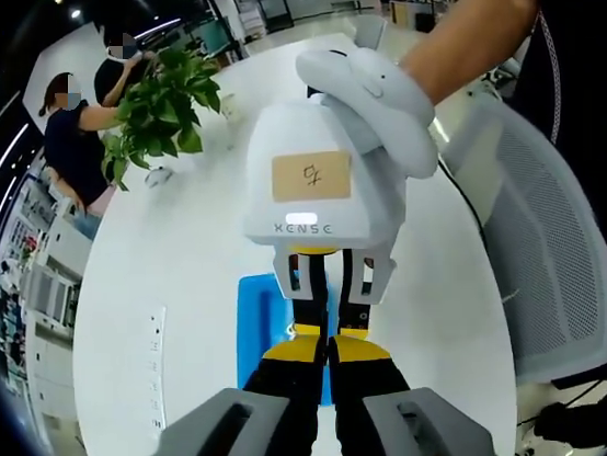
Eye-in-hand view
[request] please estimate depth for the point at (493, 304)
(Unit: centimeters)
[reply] The camera is separated from the point at (493, 304) by 22.6 cm.
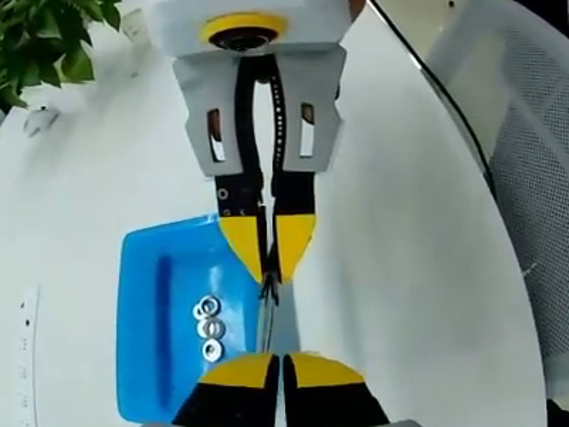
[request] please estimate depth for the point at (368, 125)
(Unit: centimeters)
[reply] The camera is separated from the point at (368, 125) by 32.4 cm.
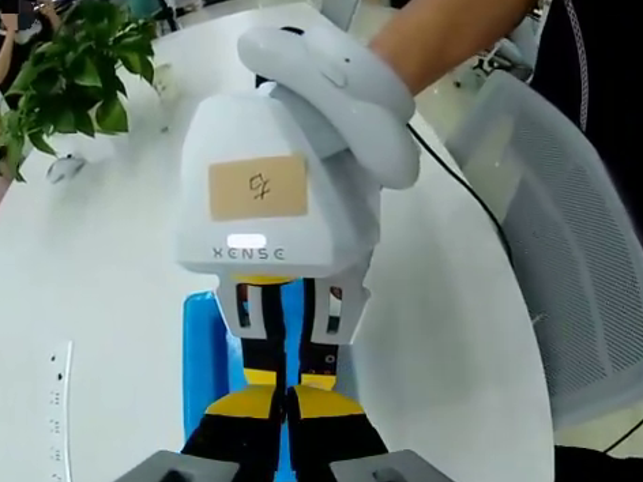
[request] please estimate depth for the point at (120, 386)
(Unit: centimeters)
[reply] The camera is separated from the point at (120, 386) by 23.2 cm.
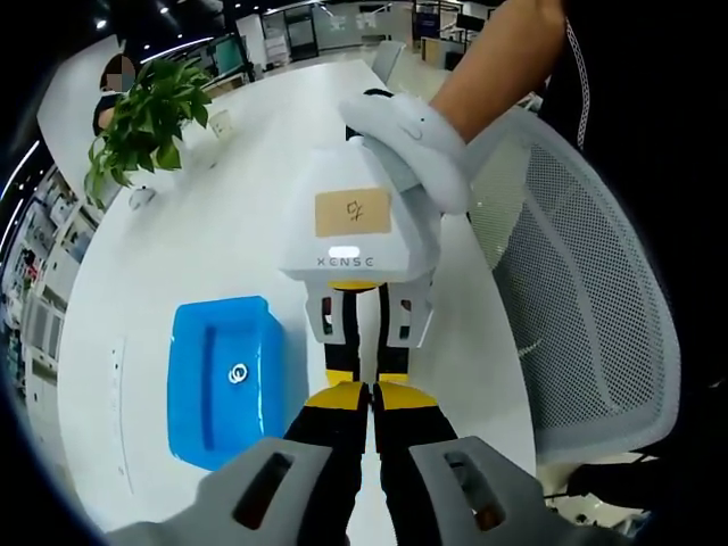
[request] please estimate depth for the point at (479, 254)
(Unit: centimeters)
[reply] The camera is separated from the point at (479, 254) by 27.4 cm.
